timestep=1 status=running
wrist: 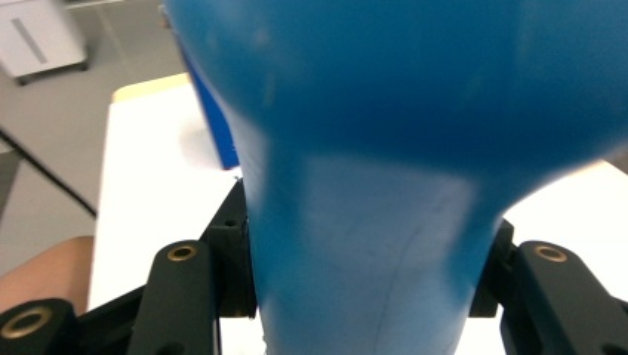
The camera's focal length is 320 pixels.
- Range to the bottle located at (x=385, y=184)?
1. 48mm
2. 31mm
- 1.
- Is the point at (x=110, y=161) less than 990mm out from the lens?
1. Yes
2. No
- 1.
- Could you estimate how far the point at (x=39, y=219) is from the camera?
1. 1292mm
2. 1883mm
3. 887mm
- 1.
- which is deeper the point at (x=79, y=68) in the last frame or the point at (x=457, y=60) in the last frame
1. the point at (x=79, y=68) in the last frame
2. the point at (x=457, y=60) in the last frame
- 1.
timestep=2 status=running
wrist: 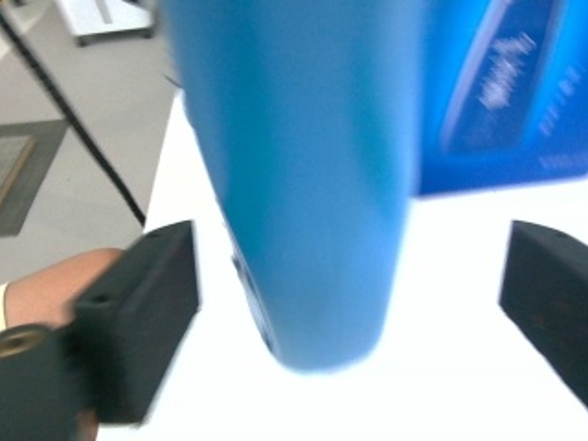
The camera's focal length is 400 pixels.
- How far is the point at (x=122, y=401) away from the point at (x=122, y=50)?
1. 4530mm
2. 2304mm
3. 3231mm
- 2.
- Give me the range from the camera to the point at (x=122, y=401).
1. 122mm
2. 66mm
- 2.
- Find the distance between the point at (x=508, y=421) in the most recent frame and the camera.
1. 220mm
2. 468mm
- 1.
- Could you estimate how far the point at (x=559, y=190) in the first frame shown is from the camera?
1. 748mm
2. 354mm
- 2.
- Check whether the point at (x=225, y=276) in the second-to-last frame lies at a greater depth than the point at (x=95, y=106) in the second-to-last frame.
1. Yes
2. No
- 2.
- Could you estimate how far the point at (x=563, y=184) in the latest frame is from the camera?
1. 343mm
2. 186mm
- 1.
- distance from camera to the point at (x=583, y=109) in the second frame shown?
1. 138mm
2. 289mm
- 2.
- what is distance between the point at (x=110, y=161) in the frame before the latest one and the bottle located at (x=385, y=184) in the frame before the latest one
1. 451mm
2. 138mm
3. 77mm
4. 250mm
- 1.
